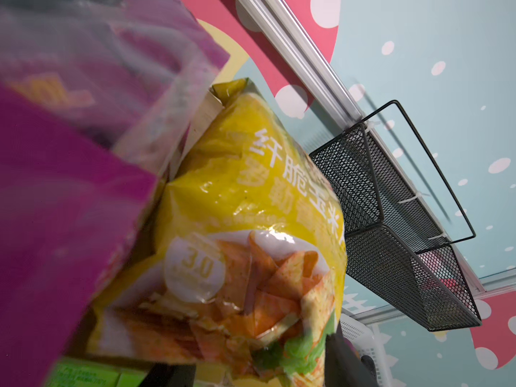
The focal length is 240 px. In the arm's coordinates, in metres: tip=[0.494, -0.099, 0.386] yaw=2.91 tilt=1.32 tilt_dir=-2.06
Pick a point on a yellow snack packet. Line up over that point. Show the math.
Yellow snack packet: pixel (245, 225)
Spot straight below the gripper: (256, 349)
Gap right in the picture ≈ -0.030 m
Gap up in the picture ≈ 0.027 m
Picture right, in the arm's axes = (cos(yaw), sin(yaw)) = (cos(2.91), sin(2.91)) = (-0.973, 0.230)
Picture up, in the arm's axes = (-sin(yaw), cos(yaw)) = (-0.230, -0.973)
Move = gap right * picture right + gap up * picture up = -0.030 * (-0.973, 0.230) + 0.027 * (-0.230, -0.973) = (0.023, -0.033) m
Target = tip + move = (0.494, -0.099) + (0.023, -0.033) = (0.517, -0.132) m
Distance to move = sqrt(0.023^2 + (-0.033)^2) = 0.040 m
Already lined up (within 0.02 m)? 0.040 >= 0.02, so no
